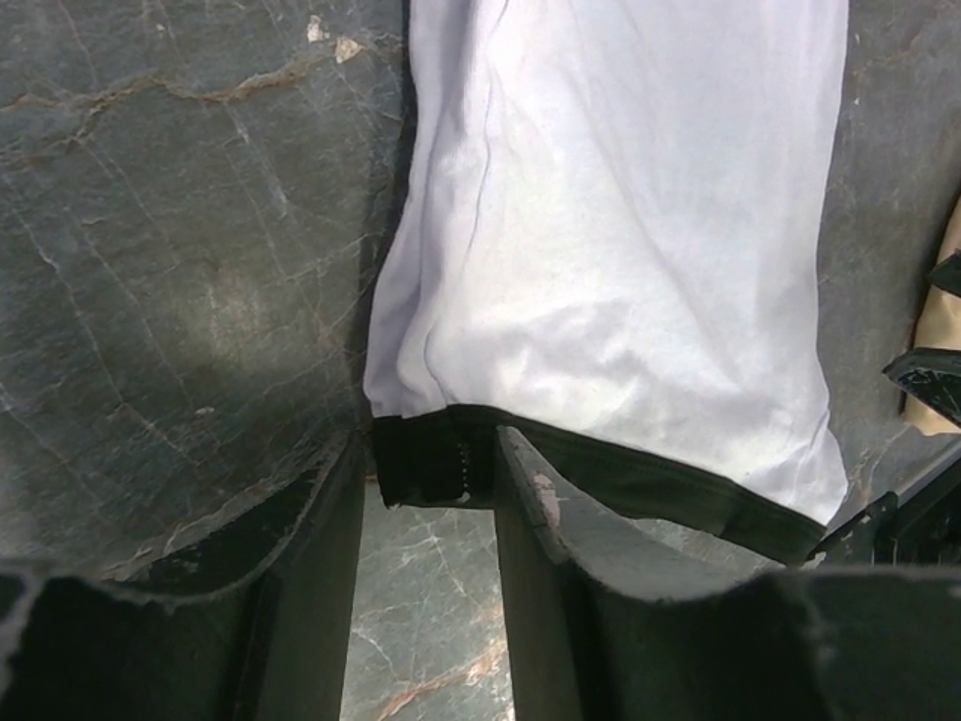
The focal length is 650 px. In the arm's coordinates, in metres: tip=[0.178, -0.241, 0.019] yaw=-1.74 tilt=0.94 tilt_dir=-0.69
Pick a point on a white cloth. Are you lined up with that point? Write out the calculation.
White cloth: at (598, 286)
Where the gripper would land if it went straight down: (417, 441)
Error right in the image ≈ 0.061 m
Error up in the image ≈ 0.036 m
Image right, in the arm's axes = (cos(yaw), sin(yaw)) = (cos(-1.74), sin(-1.74)) = (-0.168, -0.986)
Image up, in the arm's axes = (-sin(yaw), cos(yaw)) = (0.986, -0.168)
Move = error right · image right + error up · image up = 0.061 · (-0.168, -0.986) + 0.036 · (0.986, -0.168) = (0.025, -0.066) m
Target = tip + move = (0.178, -0.241) + (0.025, -0.066) = (0.203, -0.307) m
Distance to move = √(0.025² + (-0.066)²) = 0.071 m
Lined up (within 0.02 m)? 0.071 ≥ 0.02, so no
